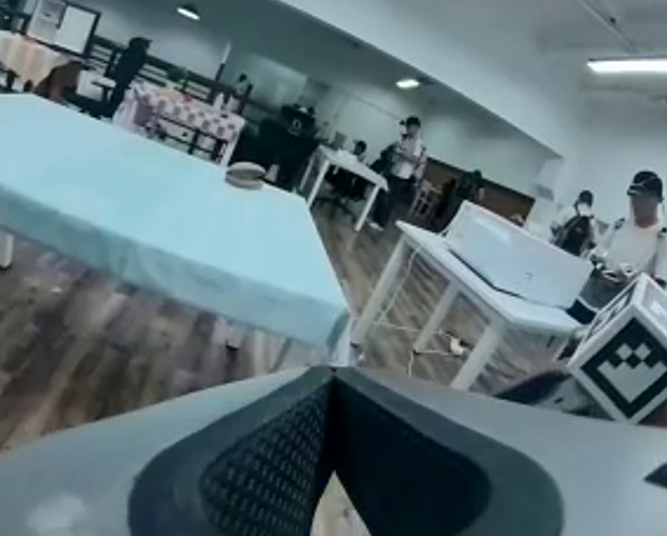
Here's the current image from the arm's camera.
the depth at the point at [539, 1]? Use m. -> 2.93
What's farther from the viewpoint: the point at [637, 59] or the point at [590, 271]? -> point at [637, 59]
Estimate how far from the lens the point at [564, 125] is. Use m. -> 4.20
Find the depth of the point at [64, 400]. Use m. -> 0.96
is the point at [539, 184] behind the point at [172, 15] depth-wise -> yes
